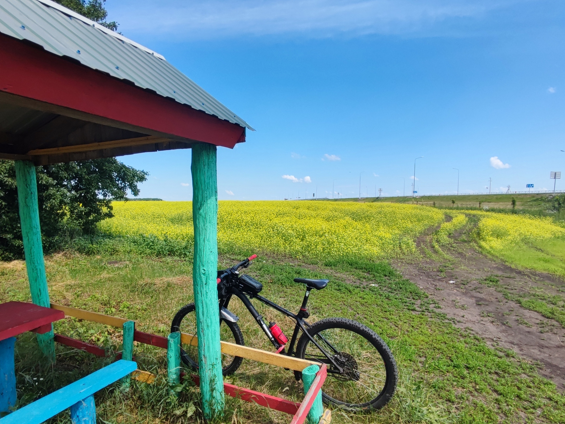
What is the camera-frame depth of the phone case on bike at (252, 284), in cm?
301.0
